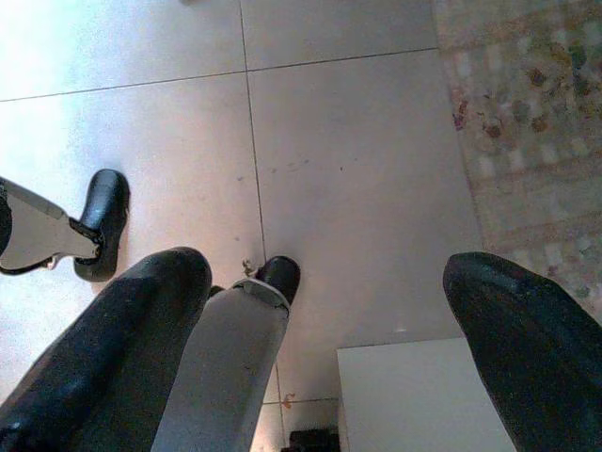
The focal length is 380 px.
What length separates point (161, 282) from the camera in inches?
2.99

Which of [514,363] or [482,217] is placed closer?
[514,363]

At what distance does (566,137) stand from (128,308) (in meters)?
0.741

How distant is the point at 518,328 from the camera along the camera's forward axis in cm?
7.2

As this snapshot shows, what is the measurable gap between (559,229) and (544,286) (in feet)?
2.185

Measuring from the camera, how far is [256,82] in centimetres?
64.0

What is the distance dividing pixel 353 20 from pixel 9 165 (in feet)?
2.092

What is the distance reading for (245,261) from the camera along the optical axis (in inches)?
25.27

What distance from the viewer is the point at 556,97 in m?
0.625

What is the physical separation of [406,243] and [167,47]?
522 mm

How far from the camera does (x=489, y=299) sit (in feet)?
0.264

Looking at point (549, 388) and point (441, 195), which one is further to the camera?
point (441, 195)

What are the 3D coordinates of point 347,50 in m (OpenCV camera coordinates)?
(0.076, -0.287, 0.635)

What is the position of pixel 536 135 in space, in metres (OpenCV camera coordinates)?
(0.387, -0.143, 0.626)

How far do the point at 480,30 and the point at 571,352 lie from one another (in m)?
0.711

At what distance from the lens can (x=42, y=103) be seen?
65.2cm

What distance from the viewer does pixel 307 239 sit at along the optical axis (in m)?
0.637

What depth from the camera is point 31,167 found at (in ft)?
2.143

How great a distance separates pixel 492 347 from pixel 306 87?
0.611 meters

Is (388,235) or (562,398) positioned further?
(388,235)

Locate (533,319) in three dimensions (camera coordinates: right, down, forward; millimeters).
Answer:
(42, 18, 69)
